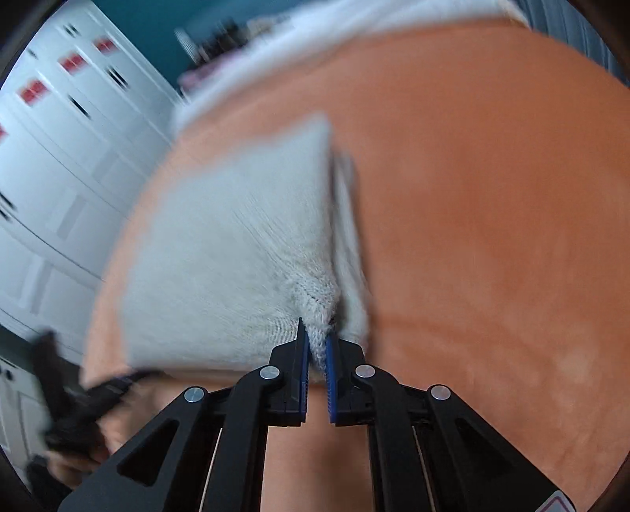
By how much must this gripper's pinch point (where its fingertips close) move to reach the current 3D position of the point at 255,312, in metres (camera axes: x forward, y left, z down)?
(0.001, 0.035, -0.011)

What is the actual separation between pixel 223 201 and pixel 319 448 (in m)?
0.199

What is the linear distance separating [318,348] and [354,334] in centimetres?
2.4

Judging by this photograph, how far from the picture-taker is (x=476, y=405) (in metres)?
0.094

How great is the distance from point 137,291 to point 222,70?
0.872 metres

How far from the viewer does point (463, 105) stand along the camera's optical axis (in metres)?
0.203

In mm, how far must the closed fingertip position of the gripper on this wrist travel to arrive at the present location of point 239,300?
51

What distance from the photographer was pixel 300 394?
2.84 inches

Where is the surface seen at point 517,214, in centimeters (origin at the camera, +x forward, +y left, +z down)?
(12.8, -14.2, -3.7)

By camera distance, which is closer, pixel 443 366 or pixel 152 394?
pixel 443 366

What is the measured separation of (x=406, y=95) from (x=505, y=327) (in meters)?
0.308

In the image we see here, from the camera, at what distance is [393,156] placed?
0.206m

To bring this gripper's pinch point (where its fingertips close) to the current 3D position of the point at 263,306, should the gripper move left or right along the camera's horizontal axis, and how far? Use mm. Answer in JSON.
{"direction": "left", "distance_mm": 31}

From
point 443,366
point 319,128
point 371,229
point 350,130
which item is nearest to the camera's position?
point 443,366

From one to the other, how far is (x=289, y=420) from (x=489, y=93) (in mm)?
380

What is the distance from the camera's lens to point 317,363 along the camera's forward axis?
0.348ft

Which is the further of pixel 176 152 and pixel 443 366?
pixel 176 152

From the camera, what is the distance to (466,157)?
16.9 centimetres

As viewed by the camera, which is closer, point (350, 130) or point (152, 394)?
point (152, 394)

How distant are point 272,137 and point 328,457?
395 millimetres

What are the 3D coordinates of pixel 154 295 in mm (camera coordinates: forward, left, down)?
(178, 143, 25)

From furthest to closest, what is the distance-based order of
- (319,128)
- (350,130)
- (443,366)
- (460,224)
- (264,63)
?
1. (264,63)
2. (350,130)
3. (319,128)
4. (460,224)
5. (443,366)

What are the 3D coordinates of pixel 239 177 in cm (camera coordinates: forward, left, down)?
(20.6, 7.2, -8.1)

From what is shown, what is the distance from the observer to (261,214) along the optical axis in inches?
6.46

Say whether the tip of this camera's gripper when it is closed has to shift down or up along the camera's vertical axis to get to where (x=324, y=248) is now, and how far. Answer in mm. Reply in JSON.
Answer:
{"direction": "up", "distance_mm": 47}

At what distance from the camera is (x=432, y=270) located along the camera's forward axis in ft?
0.466

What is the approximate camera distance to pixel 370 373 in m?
0.077
